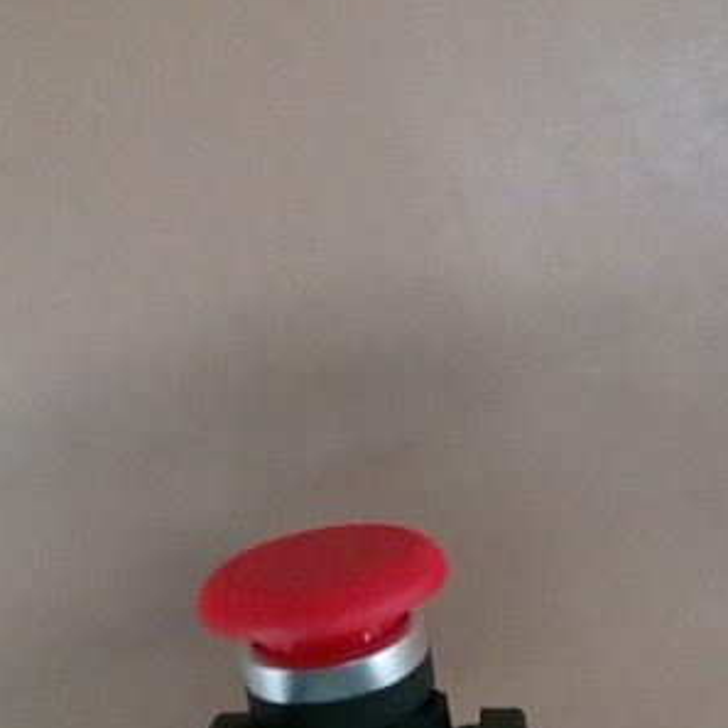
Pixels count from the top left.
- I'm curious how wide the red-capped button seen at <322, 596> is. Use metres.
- About 0.037 metres across.
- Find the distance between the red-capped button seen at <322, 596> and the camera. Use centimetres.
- Estimated at 13.6 centimetres.
